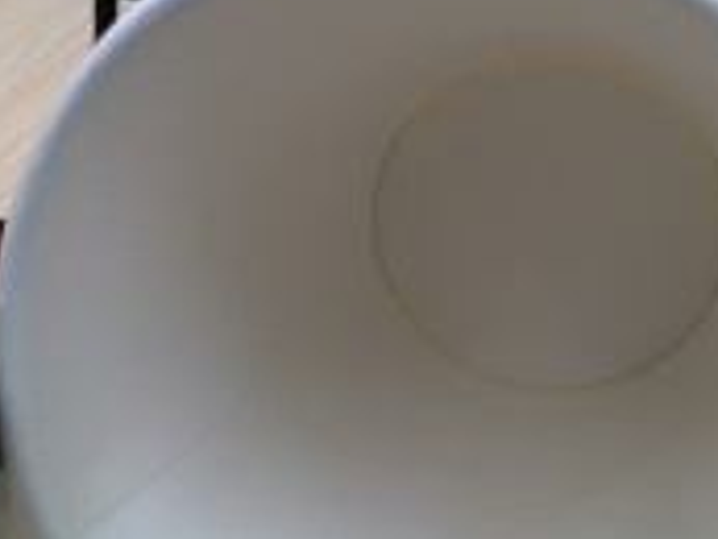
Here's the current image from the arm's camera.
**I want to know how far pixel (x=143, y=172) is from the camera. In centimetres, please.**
7.1 cm

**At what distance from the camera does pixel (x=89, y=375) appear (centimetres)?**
7.4 cm

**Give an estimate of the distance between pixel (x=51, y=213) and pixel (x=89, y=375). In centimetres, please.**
1.5 cm

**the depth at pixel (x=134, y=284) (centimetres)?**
7.6 cm

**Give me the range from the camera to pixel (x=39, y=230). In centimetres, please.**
6.6 cm

